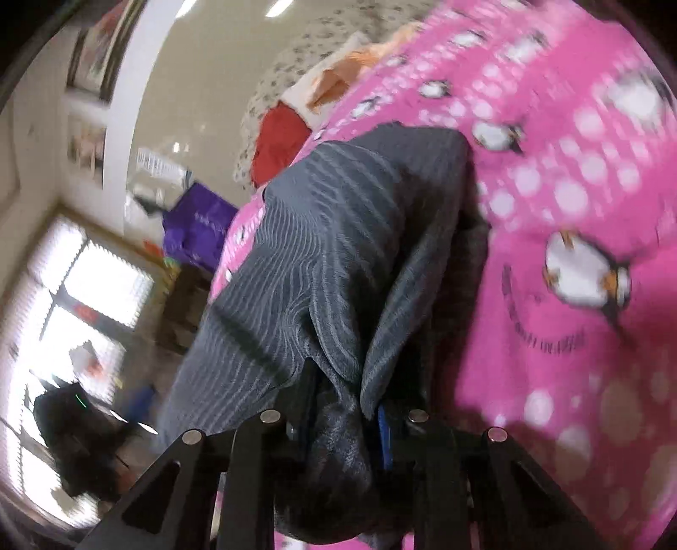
[INFO] pixel (441, 105) distance from lens (cm): 19.6
[INFO] which farther pixel (397, 202) vs pixel (291, 138): pixel (291, 138)
[INFO] measured depth of pixel (293, 414) (cm): 8.1
[INFO] farther from camera (pixel (176, 166) vs pixel (160, 212)): pixel (160, 212)
[INFO] viewer distance to pixel (476, 249) (cm): 12.2
[INFO] spatial distance pixel (160, 212) to pixel (176, 166) (cm): 52.3
